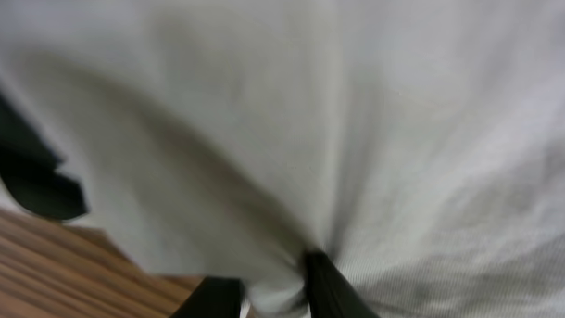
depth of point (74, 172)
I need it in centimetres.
9.5cm

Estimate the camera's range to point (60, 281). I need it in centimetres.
10.4cm

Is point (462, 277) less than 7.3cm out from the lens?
No

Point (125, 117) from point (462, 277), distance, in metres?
0.126m

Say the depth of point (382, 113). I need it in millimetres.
92mm

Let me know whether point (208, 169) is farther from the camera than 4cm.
Yes

